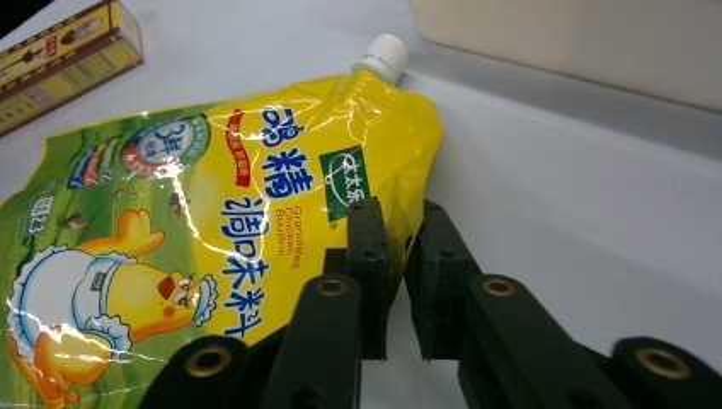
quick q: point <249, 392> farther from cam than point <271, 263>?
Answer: No.
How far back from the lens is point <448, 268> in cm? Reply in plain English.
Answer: Maybe 7.5 centimetres.
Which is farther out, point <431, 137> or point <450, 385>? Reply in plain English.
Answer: Point <431, 137>, I'd say.
